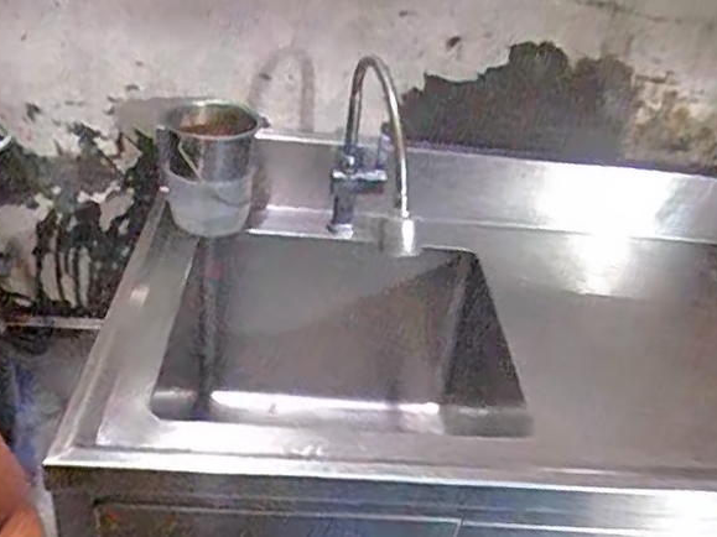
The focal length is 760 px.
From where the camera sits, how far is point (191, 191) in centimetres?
107.5

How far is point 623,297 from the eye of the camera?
1.209 meters

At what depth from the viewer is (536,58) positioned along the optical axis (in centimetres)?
100.5

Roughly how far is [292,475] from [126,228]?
639mm

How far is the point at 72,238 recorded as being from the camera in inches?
48.02

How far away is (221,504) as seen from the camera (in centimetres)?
73.5

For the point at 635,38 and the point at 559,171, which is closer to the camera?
the point at 635,38

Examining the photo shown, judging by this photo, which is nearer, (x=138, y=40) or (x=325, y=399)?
(x=138, y=40)

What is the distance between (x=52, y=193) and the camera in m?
1.188

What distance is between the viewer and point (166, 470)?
0.705 metres

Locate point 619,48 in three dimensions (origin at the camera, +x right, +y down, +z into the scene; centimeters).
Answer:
(34.7, -29.2, 101.5)

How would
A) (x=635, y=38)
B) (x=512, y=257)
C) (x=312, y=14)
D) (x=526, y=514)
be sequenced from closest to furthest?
(x=526, y=514), (x=635, y=38), (x=312, y=14), (x=512, y=257)

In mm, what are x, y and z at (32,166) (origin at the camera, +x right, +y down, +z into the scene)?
(-496, -156, 1167)

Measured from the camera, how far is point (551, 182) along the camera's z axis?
3.731 ft

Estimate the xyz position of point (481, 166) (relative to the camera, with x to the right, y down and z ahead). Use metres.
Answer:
(0.177, -0.147, 1.104)

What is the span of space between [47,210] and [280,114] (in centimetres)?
39.9

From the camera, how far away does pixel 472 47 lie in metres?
1.058

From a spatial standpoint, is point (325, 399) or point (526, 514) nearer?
point (526, 514)

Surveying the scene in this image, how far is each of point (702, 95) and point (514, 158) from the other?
27.1cm

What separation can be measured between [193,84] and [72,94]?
18.5cm

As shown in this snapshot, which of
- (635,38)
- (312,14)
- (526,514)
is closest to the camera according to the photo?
(526,514)

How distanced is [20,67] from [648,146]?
0.948 m

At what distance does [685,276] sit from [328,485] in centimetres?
74.1
